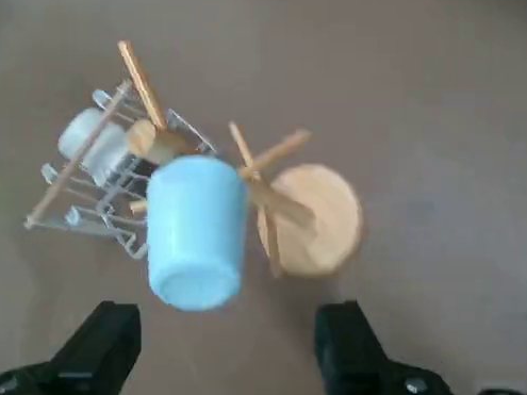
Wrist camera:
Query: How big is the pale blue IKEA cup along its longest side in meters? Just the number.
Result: 0.104
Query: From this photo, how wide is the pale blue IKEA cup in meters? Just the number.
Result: 0.064
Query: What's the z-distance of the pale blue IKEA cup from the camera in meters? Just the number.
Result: 0.269
